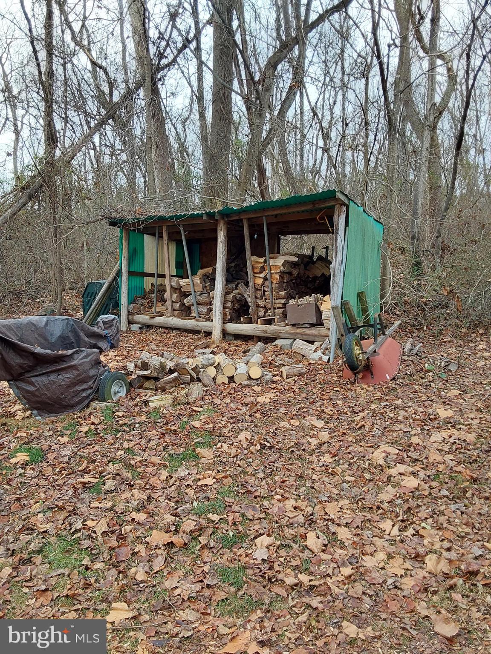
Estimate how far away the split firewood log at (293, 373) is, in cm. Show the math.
Edge pixels: (281, 374), (305, 368)
Actual size ≈ 25.6 cm
Size in the image = √((305 − 281)² + (374 − 368)²) = 25 px
Focal length ≈ 530 px
Depth = focal length × actual size ÷ size in the image = 530 × 25.6 ÷ 25 = 542.7 cm
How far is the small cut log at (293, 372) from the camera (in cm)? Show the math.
Edge pixels: (281, 374), (305, 368)
Actual size ≈ 25.7 cm
Size in the image = √((305 − 281)² + (374 − 368)²) = 25 px
Depth = focal length × actual size ÷ size in the image = 530 × 25.7 ÷ 25 = 544.8 cm
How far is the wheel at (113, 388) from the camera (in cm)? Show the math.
Edge pixels: (98, 386), (129, 386)
Actual size ≈ 32.3 cm
Size in the image = 129 − 98 = 31 px
Depth = focal length × actual size ÷ size in the image = 530 × 32.3 ÷ 31 = 552.2 cm
